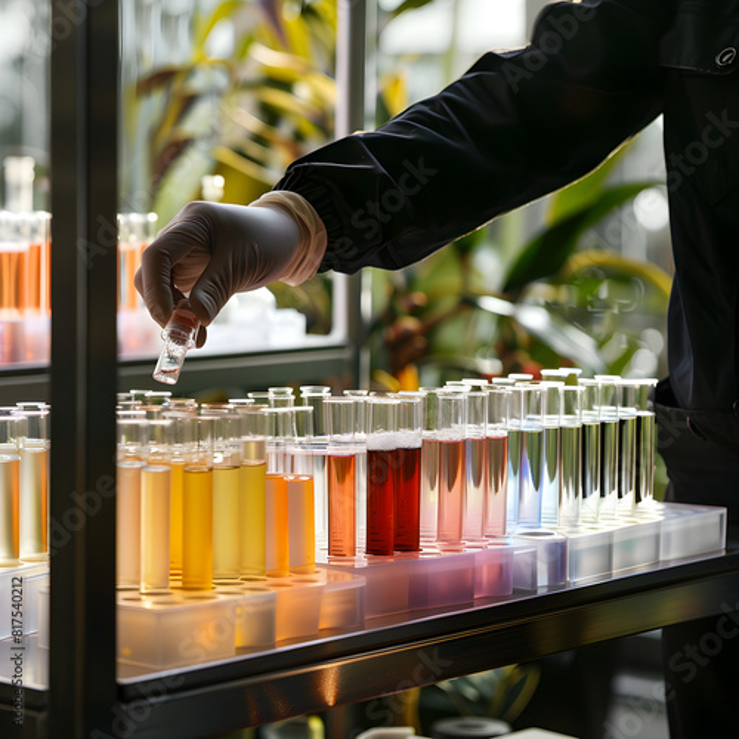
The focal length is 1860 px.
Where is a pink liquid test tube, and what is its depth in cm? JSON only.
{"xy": [342, 476], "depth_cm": 152.6}
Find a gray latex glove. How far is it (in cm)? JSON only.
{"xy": [215, 257], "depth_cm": 150.5}
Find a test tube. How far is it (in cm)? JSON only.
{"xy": [198, 509], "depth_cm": 140.3}
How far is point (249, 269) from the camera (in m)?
1.558
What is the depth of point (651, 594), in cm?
159.1
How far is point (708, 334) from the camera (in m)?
1.764
